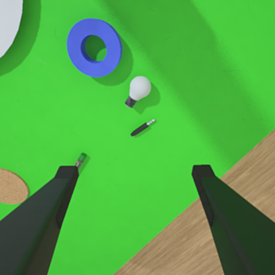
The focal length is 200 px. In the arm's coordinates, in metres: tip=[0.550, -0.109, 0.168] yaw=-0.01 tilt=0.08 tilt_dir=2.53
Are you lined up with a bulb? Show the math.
Bulb: at (137, 90)
Where the gripper would land: (144, 84)
Error right in the picture ≈ -0.008 m
Error up in the picture ≈ -0.007 m
Picture right, in the arm's axes = (cos(yaw), sin(yaw)) = (cos(-0.01), sin(-0.01)) = (1.000, -0.010)
Picture up, in the arm's axes = (-sin(yaw), cos(yaw)) = (0.010, 1.000)
Move = error right × picture right + error up × picture up = -0.008 × (1.000, -0.010) + (-0.007) × (0.010, 1.000) = (-0.008, -0.007) m
Goal = tip + move = (0.550, -0.109) + (-0.008, -0.007) = (0.542, -0.116) m
Distance to move = √((-0.008)² + (-0.007)²) = 0.011 m
Lined up (within 0.02 m)? 0.011 < 0.02, so yes
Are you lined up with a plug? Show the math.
Plug: at (141, 128)
Where the gripper would land: (144, 84)
Error right in the picture ≈ -0.002 m
Error up in the picture ≈ -0.071 m
Picture right, in the arm's axes = (cos(yaw), sin(yaw)) = (cos(-0.01), sin(-0.01)) = (1.000, -0.010)
Picture up, in the arm's axes = (-sin(yaw), cos(yaw)) = (0.010, 1.000)
Move = error right × picture right + error up × picture up = -0.002 × (1.000, -0.010) + (-0.071) × (0.010, 1.000) = (-0.003, -0.071) m
Goal = tip + move = (0.550, -0.109) + (-0.003, -0.071) = (0.547, -0.180) m
Distance to move = √((-0.003)² + (-0.071)²) = 0.071 m
Lined up (within 0.02 m)? 0.071 ≥ 0.02, so no
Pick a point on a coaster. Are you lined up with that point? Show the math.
Coaster: at (4, 185)
Where the gripper would land: (144, 84)
Error right in the picture ≈ -0.260 m
Error up in the picture ≈ -0.202 m
Picture right, in the arm's axes = (cos(yaw), sin(yaw)) = (cos(-0.01), sin(-0.01)) = (1.000, -0.010)
Picture up, in the arm's axes = (-sin(yaw), cos(yaw)) = (0.010, 1.000)
Move = error right × picture right + error up × picture up = -0.260 × (1.000, -0.010) + (-0.202) × (0.010, 1.000) = (-0.262, -0.199) m
Goal = tip + move = (0.550, -0.109) + (-0.262, -0.199) = (0.288, -0.308) m
Distance to move = √((-0.262)² + (-0.199)²) = 0.329 m
Lined up (within 0.02 m)? 0.329 ≥ 0.02, so no
